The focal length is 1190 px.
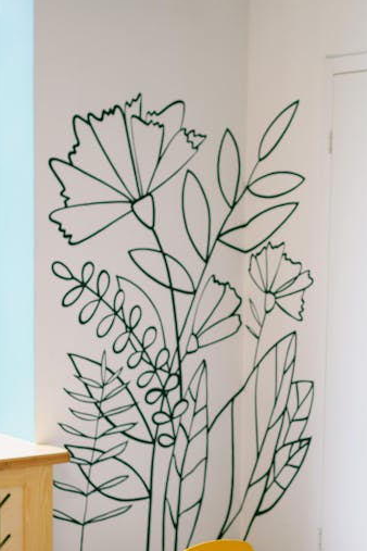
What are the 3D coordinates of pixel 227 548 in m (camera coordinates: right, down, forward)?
(0.14, 0.90, 3.89)

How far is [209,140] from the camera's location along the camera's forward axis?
5.68 meters

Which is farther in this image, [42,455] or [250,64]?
[250,64]

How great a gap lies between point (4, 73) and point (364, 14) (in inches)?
61.8

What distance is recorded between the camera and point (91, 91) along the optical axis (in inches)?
208

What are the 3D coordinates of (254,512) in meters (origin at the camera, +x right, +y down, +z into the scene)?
(0.35, 1.16, 5.76)

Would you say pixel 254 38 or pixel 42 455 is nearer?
pixel 42 455

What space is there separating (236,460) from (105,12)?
2.19m

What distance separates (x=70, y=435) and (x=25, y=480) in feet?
1.25

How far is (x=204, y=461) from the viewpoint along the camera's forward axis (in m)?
5.73

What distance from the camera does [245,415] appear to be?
5.81 meters

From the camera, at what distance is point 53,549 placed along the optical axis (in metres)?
5.15

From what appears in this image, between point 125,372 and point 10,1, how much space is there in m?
1.68

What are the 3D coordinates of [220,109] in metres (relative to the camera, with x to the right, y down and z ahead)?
(0.18, -0.79, 5.72)

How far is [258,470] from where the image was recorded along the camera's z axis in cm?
575

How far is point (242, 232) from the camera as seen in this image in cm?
581

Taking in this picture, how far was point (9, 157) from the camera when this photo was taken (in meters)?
5.26

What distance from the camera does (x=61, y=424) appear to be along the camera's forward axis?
5206 mm

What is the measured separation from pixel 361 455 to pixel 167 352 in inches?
41.0

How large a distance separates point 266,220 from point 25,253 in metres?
1.21
